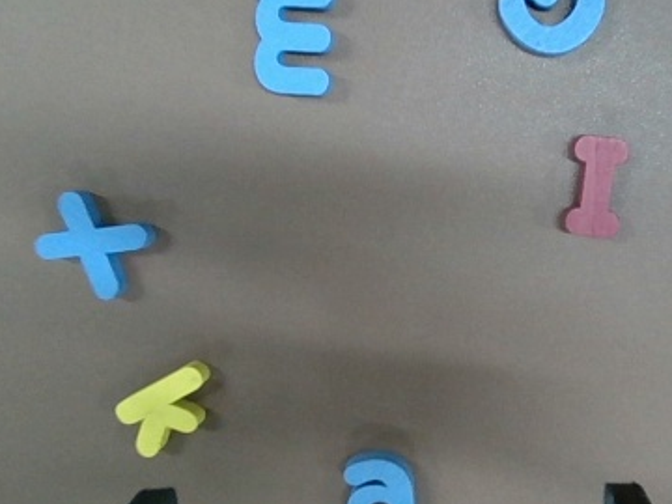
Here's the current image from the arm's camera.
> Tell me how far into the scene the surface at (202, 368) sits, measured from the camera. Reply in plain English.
The surface at (202, 368) sits about 0.256 metres away.
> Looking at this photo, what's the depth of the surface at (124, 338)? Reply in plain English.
About 0.264 metres.
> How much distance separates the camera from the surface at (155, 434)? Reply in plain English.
About 0.259 metres.
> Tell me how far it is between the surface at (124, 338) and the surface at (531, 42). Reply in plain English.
I'd say 0.170 metres.
